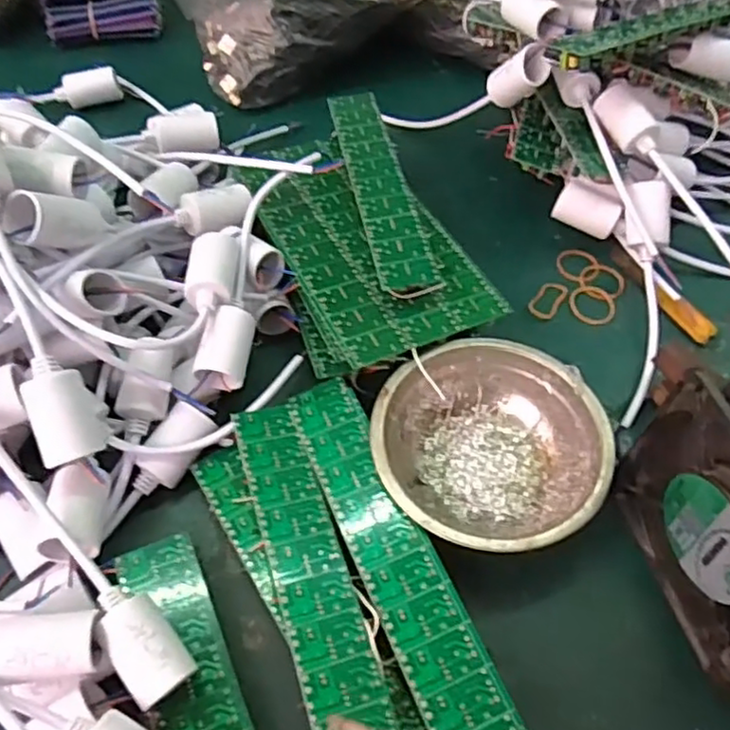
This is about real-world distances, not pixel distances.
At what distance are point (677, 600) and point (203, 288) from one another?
0.307m

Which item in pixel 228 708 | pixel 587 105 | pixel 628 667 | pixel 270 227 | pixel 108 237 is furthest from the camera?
pixel 587 105

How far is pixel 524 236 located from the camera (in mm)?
517

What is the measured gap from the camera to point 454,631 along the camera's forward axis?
309mm

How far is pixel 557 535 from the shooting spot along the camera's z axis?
32.8cm

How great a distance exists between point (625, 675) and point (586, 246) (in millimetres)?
302

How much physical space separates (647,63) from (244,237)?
333mm

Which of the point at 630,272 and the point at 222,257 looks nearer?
the point at 222,257

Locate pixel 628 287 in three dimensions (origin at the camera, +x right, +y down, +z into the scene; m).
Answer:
(0.191, -0.056, 0.475)

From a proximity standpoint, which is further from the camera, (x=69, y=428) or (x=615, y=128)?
(x=615, y=128)

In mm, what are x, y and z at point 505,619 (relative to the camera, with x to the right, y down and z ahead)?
(75, 135, 347)

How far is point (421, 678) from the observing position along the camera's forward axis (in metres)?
0.298

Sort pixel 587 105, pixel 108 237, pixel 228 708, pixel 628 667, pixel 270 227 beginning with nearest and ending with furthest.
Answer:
pixel 228 708, pixel 628 667, pixel 108 237, pixel 270 227, pixel 587 105

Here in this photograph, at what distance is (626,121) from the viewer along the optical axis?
45.7 cm

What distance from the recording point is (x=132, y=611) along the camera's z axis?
29.4cm

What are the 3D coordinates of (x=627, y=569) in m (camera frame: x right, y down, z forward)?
(0.145, 0.113, 0.362)

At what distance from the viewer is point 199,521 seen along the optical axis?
375mm

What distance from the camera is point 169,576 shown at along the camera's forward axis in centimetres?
33.2

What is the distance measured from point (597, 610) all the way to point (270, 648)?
6.86 inches

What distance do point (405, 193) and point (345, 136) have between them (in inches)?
3.10

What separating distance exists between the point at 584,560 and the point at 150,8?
0.627 m

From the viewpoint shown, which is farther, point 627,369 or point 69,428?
point 627,369

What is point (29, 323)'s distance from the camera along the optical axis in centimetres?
32.9
